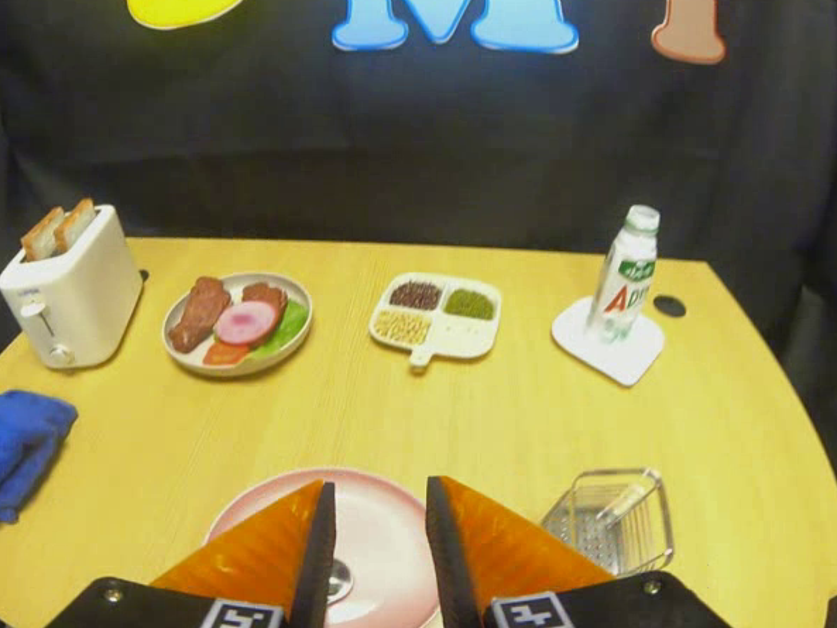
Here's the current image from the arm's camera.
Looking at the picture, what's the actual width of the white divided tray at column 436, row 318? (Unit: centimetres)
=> Something like 15.8 centimetres.
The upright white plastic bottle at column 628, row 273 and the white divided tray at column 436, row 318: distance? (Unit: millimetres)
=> Roughly 245 millimetres.
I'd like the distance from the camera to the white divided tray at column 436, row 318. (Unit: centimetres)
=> 57.0 centimetres from the camera.
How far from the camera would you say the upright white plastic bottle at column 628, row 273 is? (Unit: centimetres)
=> That's 45.6 centimetres.
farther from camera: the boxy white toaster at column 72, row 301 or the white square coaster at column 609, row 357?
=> That would be the white square coaster.
